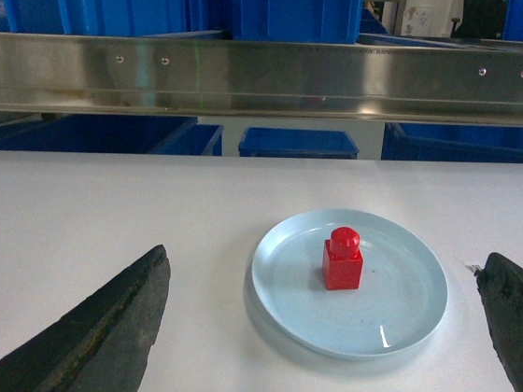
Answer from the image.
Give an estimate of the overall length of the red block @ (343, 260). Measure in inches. approx. 2.3 inches
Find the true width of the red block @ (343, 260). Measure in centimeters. approx. 3.5 centimeters
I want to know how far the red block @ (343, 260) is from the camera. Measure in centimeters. approx. 33.6 centimeters
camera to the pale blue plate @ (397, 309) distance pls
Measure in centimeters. approx. 33.6 centimeters
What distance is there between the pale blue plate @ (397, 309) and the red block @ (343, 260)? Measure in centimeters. approx. 6.5 centimeters
